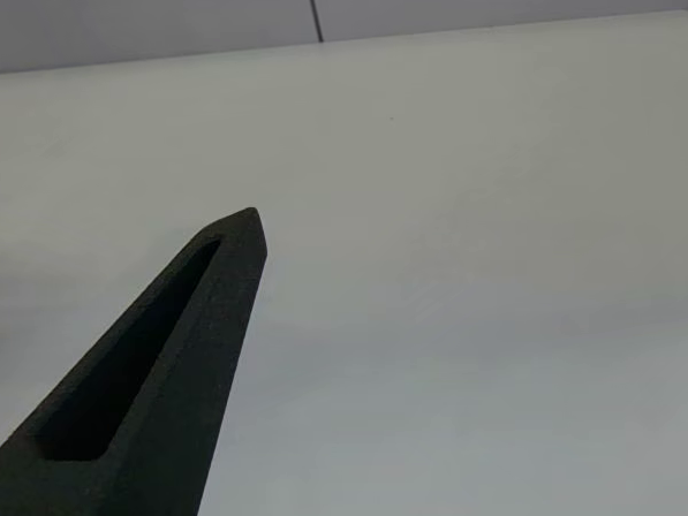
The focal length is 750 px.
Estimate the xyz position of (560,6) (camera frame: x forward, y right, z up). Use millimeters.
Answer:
(663, 200, 233)

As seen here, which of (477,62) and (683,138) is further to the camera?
(477,62)

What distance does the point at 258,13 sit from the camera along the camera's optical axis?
0.71 meters

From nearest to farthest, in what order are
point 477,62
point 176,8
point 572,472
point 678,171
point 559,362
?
1. point 572,472
2. point 559,362
3. point 678,171
4. point 477,62
5. point 176,8

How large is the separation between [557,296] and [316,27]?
1.390 ft

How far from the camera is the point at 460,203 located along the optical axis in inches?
18.39

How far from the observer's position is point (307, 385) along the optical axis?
0.37 metres

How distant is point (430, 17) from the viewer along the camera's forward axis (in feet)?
2.25

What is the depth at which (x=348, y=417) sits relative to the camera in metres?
0.35

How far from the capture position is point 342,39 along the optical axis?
2.336 ft

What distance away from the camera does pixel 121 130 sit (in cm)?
63.5

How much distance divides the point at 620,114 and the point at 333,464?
0.34 meters

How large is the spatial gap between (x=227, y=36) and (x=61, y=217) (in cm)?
26.9

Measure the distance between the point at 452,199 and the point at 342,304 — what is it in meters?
0.11

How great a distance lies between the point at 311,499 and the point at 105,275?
0.734ft

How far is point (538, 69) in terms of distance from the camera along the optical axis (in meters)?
0.60

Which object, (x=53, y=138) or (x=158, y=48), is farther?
(x=158, y=48)

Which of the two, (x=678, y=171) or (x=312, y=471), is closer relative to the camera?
(x=312, y=471)

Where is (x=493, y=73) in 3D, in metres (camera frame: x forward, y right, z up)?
(0.610, 0.126, 0.154)

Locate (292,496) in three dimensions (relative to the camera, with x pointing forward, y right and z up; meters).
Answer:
(0.319, -0.020, -0.100)

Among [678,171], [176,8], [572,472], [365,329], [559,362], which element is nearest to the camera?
[572,472]

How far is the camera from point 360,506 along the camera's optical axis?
30.8 cm

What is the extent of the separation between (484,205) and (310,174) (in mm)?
132
